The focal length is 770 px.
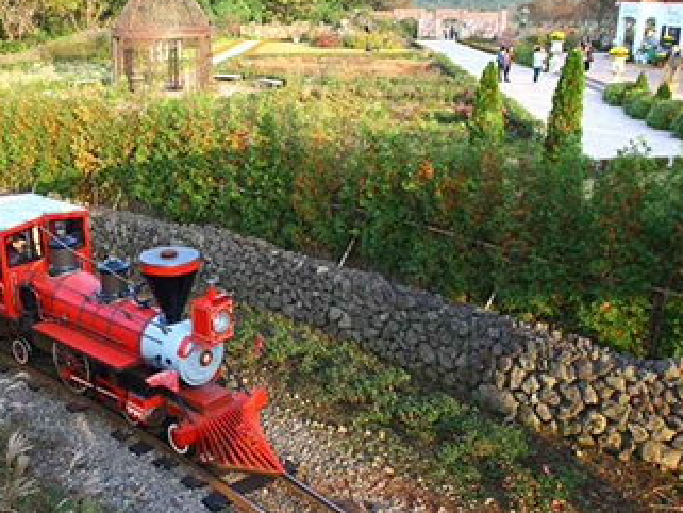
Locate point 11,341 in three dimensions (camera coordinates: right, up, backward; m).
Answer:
(-5.11, -1.31, -11.14)

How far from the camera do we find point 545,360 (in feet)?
34.8

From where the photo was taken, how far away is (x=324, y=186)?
1299 centimetres

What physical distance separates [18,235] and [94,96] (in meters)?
8.06

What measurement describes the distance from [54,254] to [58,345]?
132 centimetres

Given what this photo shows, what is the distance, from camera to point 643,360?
1032 cm

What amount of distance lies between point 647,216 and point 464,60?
102 ft

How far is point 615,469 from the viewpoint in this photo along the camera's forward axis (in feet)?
32.1

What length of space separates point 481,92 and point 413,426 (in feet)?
30.2

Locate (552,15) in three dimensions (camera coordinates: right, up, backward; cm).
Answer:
(1586, 1871, -6601)

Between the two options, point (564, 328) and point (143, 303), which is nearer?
point (143, 303)

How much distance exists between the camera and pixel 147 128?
15.0 metres

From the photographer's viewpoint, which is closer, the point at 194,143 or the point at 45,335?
the point at 45,335

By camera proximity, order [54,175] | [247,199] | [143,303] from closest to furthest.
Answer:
[143,303] → [247,199] → [54,175]

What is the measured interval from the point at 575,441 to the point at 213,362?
15.6 ft

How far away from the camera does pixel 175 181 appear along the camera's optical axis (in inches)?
579

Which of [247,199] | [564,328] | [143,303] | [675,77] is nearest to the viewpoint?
[143,303]

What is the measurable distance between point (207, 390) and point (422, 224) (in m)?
4.73

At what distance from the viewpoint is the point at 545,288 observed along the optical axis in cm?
1099

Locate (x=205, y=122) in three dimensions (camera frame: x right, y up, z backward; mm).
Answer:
(-2623, 2488, -14370)

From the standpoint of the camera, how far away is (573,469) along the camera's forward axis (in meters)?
9.62

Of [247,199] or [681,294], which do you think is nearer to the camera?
[681,294]

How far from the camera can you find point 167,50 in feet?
94.3
